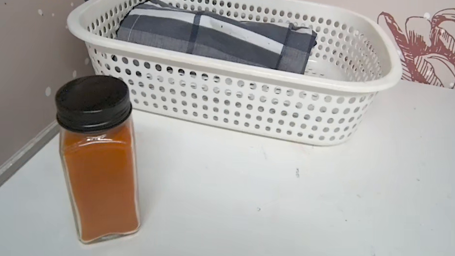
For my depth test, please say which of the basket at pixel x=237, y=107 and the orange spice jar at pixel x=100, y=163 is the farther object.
the basket

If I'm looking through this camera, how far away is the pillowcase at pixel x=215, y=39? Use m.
0.410 meters

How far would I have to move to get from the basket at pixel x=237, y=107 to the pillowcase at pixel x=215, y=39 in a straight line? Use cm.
11.4 centimeters

